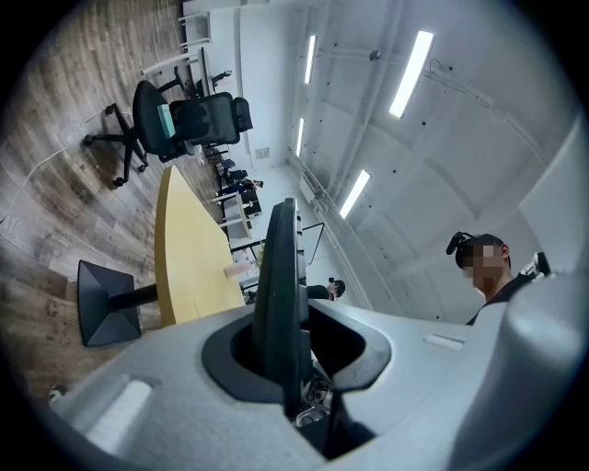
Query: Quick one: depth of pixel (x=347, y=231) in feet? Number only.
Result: 11.9
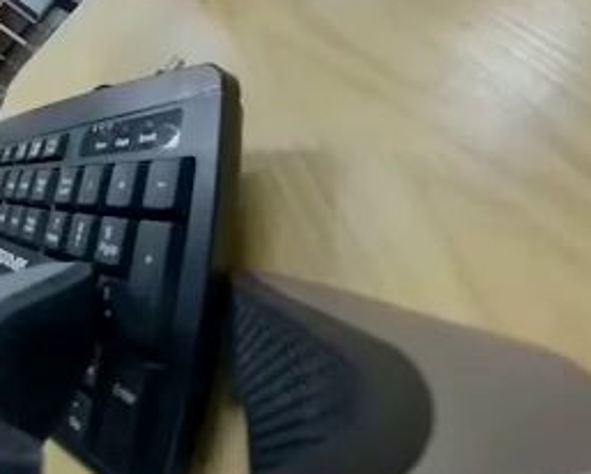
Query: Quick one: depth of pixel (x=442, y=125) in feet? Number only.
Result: 0.4
